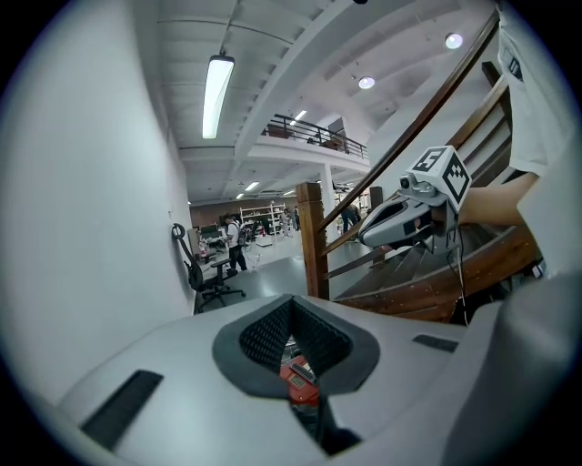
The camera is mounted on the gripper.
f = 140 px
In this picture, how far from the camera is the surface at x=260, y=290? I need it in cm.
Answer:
~194.2 cm
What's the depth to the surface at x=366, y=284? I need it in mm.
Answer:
~1264 mm
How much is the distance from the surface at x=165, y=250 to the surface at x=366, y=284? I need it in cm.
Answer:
~201.7 cm
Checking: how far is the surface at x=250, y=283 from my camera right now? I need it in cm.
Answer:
~218.5 cm
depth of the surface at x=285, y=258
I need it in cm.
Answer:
~336.3 cm
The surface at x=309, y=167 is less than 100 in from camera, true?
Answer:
No
